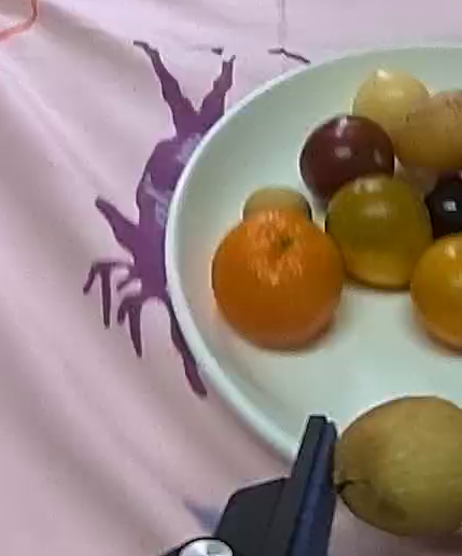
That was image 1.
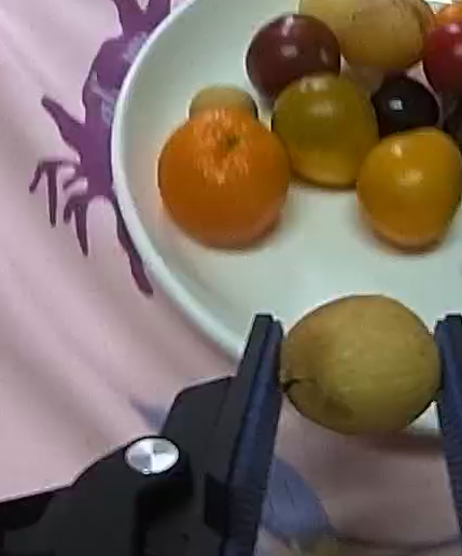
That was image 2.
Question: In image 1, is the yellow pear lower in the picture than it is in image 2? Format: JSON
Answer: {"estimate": "yes"}

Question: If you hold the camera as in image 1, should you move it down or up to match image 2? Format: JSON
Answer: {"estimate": "down"}

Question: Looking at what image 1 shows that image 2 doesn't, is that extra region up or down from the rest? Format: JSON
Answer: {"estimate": "up"}

